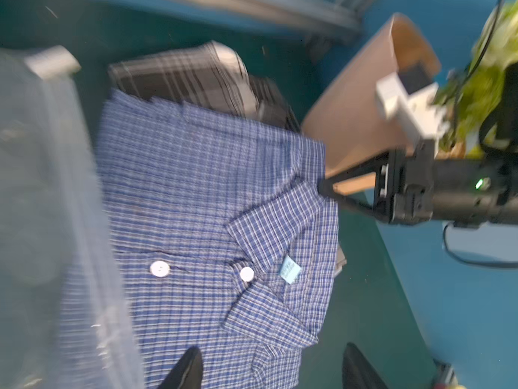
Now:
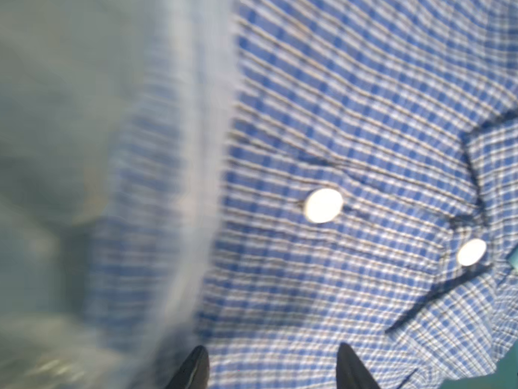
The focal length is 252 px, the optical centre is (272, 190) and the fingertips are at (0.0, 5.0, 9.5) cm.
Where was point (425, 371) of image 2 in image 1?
[263, 348]
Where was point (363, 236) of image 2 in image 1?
[186, 278]
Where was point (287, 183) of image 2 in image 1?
[140, 262]
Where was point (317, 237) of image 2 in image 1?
[162, 282]
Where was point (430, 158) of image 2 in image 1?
[211, 237]
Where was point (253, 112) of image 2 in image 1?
[119, 241]
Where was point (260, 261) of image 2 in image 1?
[136, 299]
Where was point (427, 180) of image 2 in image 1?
[211, 247]
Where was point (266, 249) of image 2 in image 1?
[137, 293]
